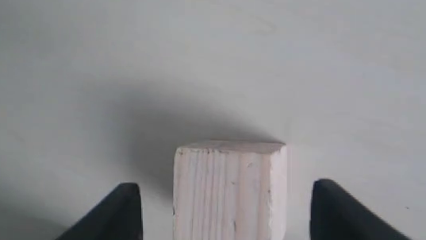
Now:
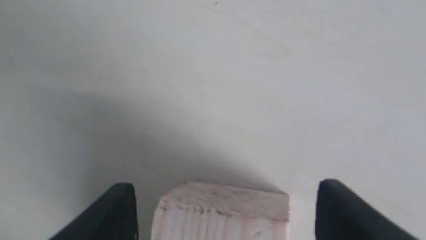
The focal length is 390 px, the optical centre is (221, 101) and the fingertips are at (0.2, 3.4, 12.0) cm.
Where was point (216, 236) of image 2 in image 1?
[220, 169]
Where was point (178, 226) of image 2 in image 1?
[192, 165]
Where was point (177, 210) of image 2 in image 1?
[190, 153]
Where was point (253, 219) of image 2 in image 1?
[246, 154]
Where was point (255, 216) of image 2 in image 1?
[247, 152]
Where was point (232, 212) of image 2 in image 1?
[229, 151]
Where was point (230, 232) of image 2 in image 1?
[229, 165]
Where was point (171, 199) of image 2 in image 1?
[186, 147]
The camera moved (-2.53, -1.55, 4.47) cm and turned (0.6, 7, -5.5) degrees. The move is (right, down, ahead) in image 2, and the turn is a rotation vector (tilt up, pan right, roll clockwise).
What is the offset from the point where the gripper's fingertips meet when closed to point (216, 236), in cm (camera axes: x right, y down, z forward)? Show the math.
In image 1: (220, 169)
Lens distortion: small
With the camera's turn undone = (220, 169) rotated by (-0.6, -7, 5.5) degrees = (165, 171)
Shift in y = 171 - 236 = -65 px
Pixels from centre = 171 - 101 = 70 px
Depth = (focal length · move down - pixels from centre · move ahead) / shift = (390 · (-1.55) - 70 · 4.47) / (-65) = (-604.5 - 312.9) / (-65) = -917.4 / (-65) = 14.1 cm
Right of the camera = (x - centre x) · depth / focal length = (216 - 221) · 14.1 / 390 = -0.2 cm
Down from the camera = (y - centre y) · depth / focal length = (236 - 101) · 14.1 / 390 = 4.9 cm
Offset = (right, down, depth) - fingertips = (-0.2, 4.9, 14.1) - (0.2, 3.4, 12.0) = (-0.4, 1.5, 2.1) cm
Between the fingers? no
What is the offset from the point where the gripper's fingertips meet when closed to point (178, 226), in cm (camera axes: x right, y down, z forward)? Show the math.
In image 1: (192, 165)
Lens distortion: small
With the camera's turn undone = (192, 165) rotated by (-0.6, -7, 5.5) degrees = (137, 165)
Shift in y = 165 - 226 = -61 px
Pixels from centre = 165 - 101 = 64 px
Depth = (focal length · move down - pixels from centre · move ahead) / shift = (390 · (-1.55) - 64 · 4.47) / (-61) = (-604.5 - 286.08) / (-61) = -890.58 / (-61) = 14.6 cm
Right of the camera = (x - centre x) · depth / focal length = (178 - 221) · 14.6 / 390 = -1.6 cm
Down from the camera = (y - centre y) · depth / focal length = (226 - 101) · 14.6 / 390 = 4.7 cm
Offset = (right, down, depth) - fingertips = (-1.6, 4.7, 14.6) - (0.2, 3.4, 12.0) = (-1.8, 1.3, 2.6) cm
Between the fingers? no
